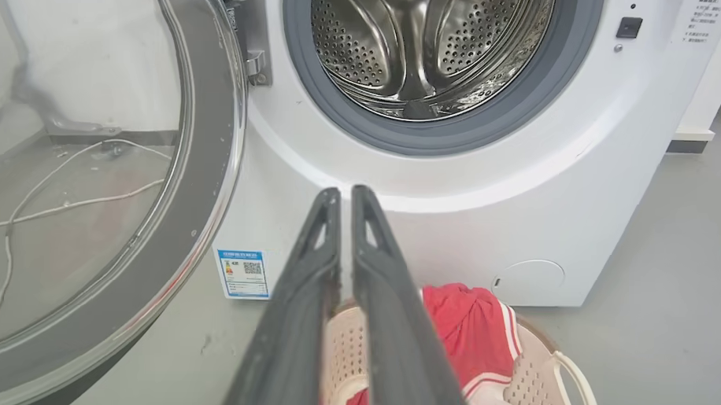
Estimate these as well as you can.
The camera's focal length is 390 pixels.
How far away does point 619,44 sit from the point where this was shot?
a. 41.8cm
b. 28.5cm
a

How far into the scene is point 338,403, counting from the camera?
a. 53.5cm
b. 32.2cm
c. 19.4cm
a

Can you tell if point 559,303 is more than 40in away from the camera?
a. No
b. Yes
a

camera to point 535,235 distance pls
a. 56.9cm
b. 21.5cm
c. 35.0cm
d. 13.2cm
a

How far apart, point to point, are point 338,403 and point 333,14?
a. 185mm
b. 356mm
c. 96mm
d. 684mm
d

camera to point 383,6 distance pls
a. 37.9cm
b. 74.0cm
b

